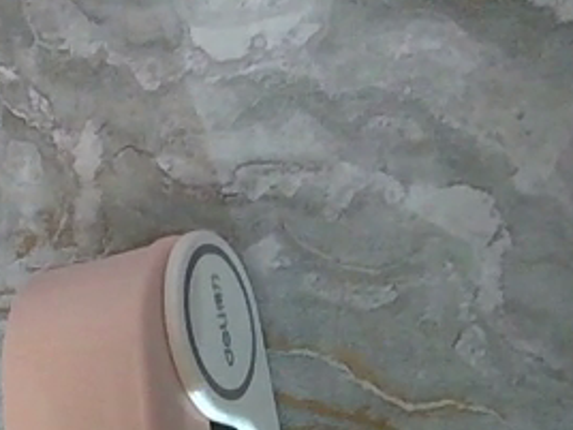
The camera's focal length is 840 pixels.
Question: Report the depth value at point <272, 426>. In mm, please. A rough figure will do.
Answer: Roughly 122 mm.

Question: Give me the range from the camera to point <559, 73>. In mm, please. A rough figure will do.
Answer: About 114 mm from the camera.

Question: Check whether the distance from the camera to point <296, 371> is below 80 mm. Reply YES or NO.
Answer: NO.

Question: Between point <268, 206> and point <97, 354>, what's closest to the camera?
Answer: That would be point <97, 354>.

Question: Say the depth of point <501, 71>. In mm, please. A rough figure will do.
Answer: About 117 mm.

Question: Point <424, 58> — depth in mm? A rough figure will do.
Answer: The camera is 120 mm from point <424, 58>.

